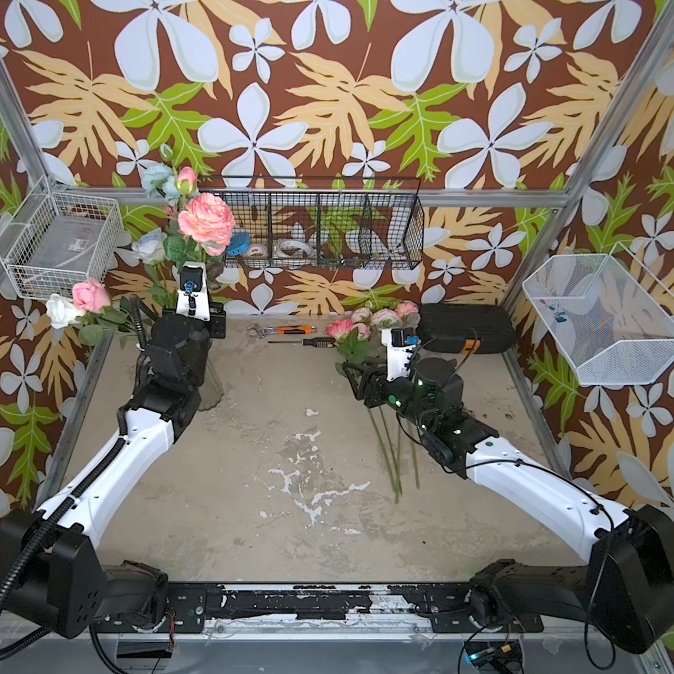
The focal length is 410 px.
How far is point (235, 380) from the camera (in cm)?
109.9
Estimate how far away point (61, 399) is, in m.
1.04
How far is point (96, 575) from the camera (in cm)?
44.2
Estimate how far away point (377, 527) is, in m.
0.85
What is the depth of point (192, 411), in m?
0.60
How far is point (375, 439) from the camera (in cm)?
98.6
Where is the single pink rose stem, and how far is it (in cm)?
(361, 317), 117.4 cm
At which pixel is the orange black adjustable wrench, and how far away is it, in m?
(257, 330), 1.182 m
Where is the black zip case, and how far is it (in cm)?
(435, 323), 114.2 cm
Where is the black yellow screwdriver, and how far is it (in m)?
(329, 342), 1.143 m
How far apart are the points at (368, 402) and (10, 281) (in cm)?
70.4
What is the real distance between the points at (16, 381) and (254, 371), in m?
0.55
